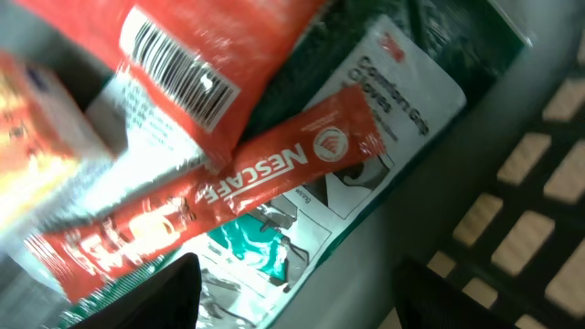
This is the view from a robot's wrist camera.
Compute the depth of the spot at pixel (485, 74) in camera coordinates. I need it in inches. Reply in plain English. By my estimate, the spot at pixel (485, 74) is 5.9 in from the camera.
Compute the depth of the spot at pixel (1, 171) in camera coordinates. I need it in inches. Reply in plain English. By my estimate, the spot at pixel (1, 171) is 3.8 in from the camera.
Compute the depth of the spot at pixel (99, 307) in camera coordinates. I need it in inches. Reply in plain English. By my estimate, the spot at pixel (99, 307) is 5.4 in from the camera.
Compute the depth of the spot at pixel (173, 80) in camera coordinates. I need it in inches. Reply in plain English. By my estimate, the spot at pixel (173, 80) is 4.2 in from the camera.
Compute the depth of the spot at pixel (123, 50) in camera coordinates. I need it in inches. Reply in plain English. By my estimate, the spot at pixel (123, 50) is 4.2 in from the camera.
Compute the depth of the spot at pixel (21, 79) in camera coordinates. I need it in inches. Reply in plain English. By my estimate, the spot at pixel (21, 79) is 4.1 in from the camera.
